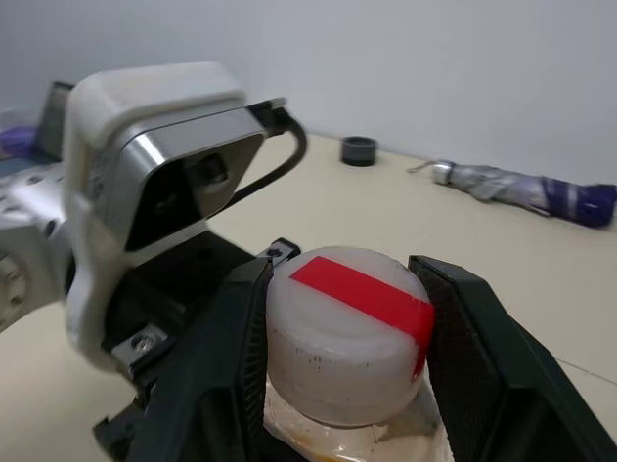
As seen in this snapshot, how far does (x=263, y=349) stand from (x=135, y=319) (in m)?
0.073

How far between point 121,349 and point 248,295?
0.219 ft

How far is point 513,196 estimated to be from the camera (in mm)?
545

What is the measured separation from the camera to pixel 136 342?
0.401 feet

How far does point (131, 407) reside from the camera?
0.125 meters

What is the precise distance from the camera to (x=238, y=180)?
0.441 ft

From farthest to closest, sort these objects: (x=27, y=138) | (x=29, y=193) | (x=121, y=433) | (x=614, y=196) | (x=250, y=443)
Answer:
(x=27, y=138) > (x=614, y=196) > (x=29, y=193) > (x=121, y=433) > (x=250, y=443)

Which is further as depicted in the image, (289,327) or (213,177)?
(213,177)

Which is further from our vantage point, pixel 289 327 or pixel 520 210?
pixel 520 210

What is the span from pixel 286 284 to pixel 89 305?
0.081m

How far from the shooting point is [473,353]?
0.215 feet

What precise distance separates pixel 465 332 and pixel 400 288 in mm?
21

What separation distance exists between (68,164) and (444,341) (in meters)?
0.105

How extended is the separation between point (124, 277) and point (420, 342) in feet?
0.342

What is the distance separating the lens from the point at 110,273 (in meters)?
0.129

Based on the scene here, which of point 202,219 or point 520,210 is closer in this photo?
point 202,219

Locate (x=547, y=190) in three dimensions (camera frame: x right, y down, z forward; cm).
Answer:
(32.2, -5.4, 52.5)

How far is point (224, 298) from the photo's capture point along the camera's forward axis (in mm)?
76

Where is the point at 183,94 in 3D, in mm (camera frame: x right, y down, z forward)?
(-33, -36, 101)

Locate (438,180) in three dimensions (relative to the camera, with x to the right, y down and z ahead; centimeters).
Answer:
(20.3, -8.0, 61.1)

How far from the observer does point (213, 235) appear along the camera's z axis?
0.535 feet

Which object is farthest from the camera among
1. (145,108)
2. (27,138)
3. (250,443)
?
(27,138)

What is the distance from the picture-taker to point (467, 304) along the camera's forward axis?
0.072 meters
